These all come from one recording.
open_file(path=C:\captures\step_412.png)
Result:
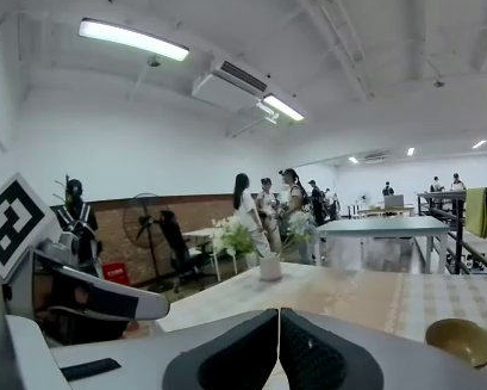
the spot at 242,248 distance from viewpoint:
0.7 m.
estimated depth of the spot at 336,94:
3.4 m.
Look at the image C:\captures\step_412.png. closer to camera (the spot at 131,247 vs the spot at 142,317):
The spot at 142,317.
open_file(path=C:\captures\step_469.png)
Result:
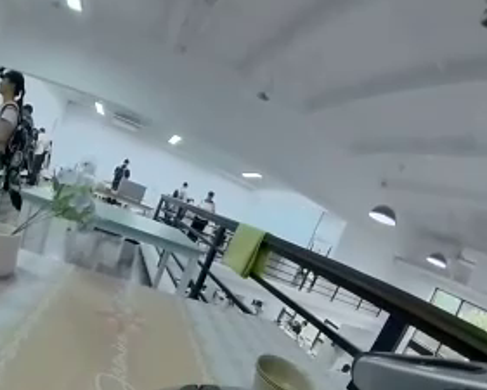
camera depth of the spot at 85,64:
3.4 m.
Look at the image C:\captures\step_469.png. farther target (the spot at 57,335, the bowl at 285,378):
The bowl at 285,378.
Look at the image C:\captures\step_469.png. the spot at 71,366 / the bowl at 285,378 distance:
0.4 m.
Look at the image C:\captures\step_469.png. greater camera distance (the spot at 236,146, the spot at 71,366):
The spot at 236,146.
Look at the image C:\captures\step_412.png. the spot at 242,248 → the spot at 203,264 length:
1.9 m.
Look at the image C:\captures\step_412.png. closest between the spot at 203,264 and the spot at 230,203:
The spot at 203,264.
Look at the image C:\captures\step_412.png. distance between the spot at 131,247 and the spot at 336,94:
4.7 m.
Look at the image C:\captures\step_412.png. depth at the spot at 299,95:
3.5 m.
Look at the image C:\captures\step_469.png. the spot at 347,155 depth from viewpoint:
5.2 m.
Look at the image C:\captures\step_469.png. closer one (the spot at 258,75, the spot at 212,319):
The spot at 212,319.
